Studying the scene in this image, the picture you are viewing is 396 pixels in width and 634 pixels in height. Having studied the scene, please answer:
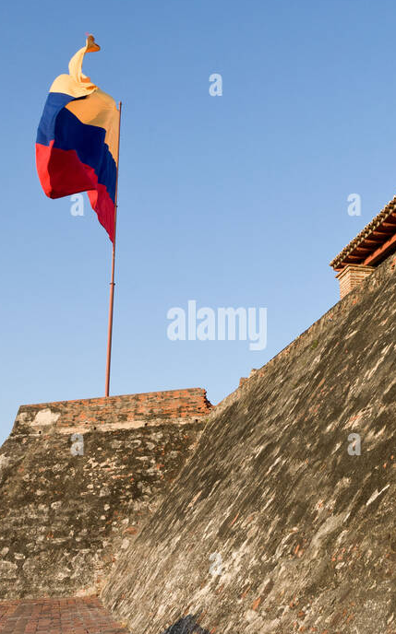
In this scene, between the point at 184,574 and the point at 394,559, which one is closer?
the point at 394,559

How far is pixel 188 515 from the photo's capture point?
10678 mm

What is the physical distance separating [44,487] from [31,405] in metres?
2.75

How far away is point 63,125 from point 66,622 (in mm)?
13151

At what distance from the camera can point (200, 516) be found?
9645 millimetres

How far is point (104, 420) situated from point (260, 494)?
10.8 meters

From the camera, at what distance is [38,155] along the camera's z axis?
61.3 ft

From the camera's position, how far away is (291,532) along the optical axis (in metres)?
5.59

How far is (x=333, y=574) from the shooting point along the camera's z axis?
433 centimetres

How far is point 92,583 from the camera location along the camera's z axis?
561 inches

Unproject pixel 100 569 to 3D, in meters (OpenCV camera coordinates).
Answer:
(-2.12, 5.47, 14.48)

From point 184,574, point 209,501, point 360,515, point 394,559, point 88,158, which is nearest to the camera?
point 394,559

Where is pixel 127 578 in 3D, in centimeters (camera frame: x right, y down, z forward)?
(-128, 476, 1213)

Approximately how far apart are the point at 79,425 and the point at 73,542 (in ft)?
11.6

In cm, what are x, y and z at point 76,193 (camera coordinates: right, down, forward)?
(-333, -336, 1918)

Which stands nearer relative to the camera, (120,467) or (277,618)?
(277,618)

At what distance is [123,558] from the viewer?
46.3 feet

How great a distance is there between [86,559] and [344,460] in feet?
34.6

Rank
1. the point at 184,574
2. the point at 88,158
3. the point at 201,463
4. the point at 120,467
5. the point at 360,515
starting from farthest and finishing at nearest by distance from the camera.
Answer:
the point at 88,158 → the point at 120,467 → the point at 201,463 → the point at 184,574 → the point at 360,515

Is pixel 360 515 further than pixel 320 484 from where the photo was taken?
No

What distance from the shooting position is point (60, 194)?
18.6 m

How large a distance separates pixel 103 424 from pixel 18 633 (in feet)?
27.0

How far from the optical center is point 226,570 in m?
6.60
